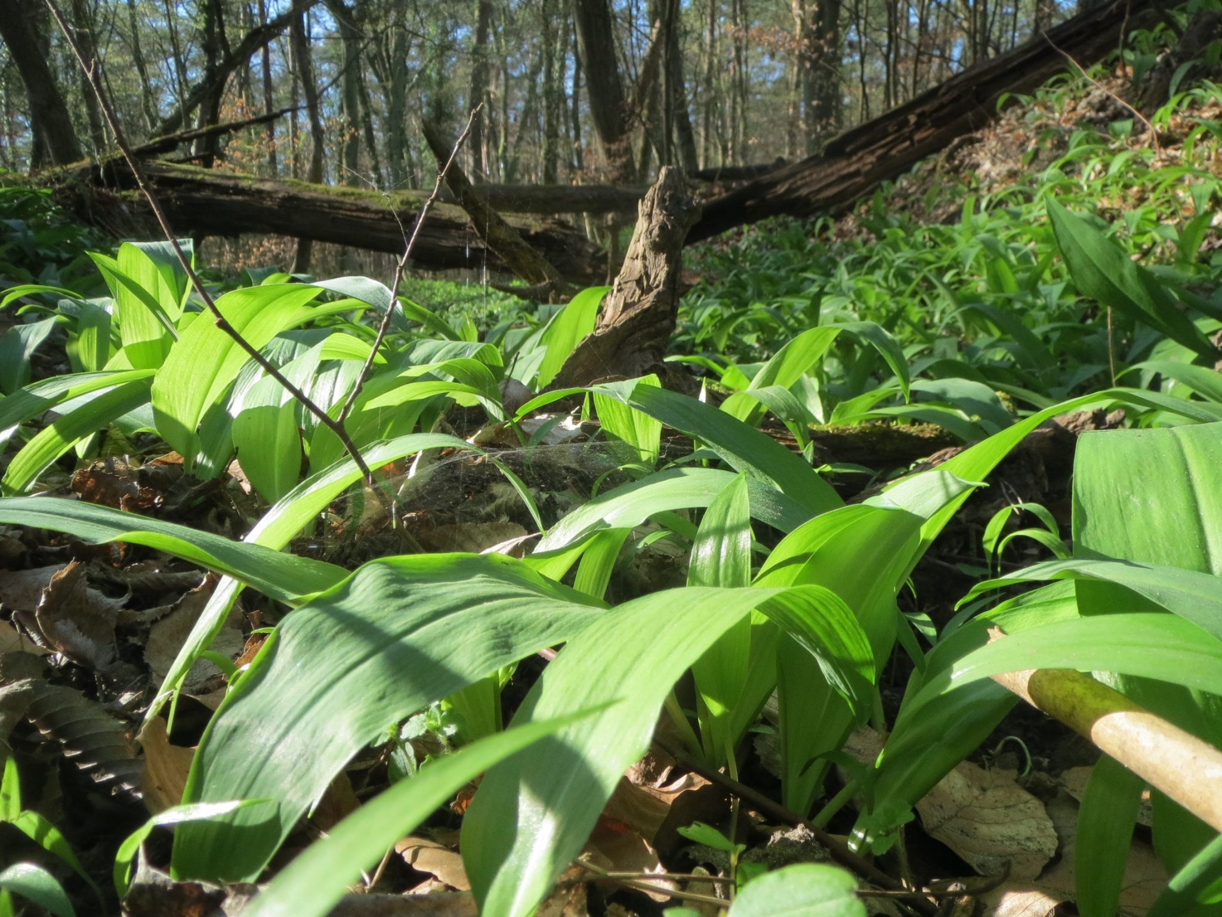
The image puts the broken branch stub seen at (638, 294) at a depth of 84 centimetres.
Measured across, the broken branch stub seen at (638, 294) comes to 6 centimetres.
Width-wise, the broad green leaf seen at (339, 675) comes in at 5 centimetres.
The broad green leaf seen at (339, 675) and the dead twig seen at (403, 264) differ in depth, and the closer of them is the broad green leaf.
